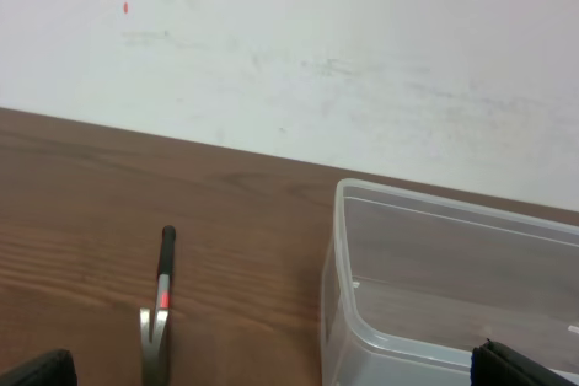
(1) Say whether the arm needs to shift left or right to align with the box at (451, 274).
Solution: right
(2) Tell me the distance from the viewpoint to the box.
Solution: Somewhere near 0.385 metres.
